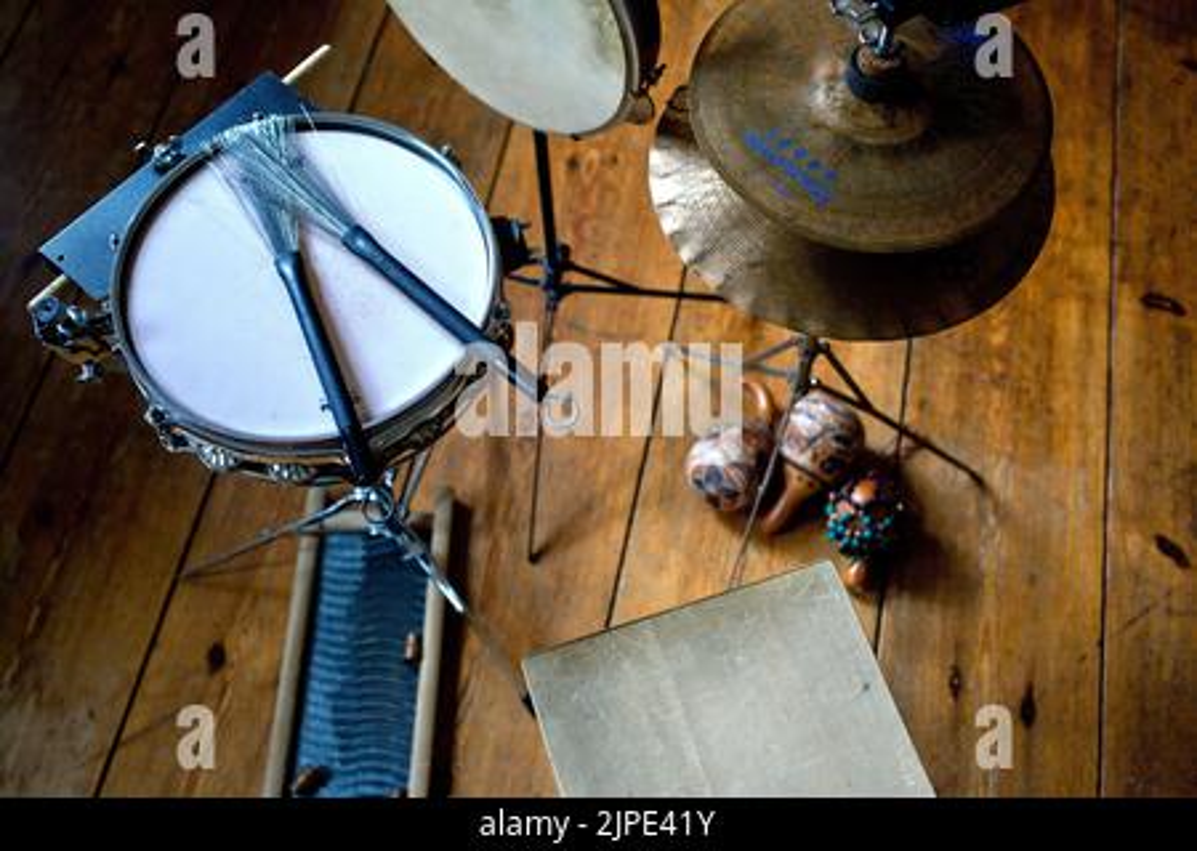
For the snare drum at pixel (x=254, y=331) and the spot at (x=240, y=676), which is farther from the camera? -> spot at (x=240, y=676)
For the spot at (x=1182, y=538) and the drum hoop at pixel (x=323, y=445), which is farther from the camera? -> spot at (x=1182, y=538)
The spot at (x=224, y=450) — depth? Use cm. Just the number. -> 153.3
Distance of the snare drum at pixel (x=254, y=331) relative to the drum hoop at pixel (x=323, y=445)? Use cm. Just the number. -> 13.0
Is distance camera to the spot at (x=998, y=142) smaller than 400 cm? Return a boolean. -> true
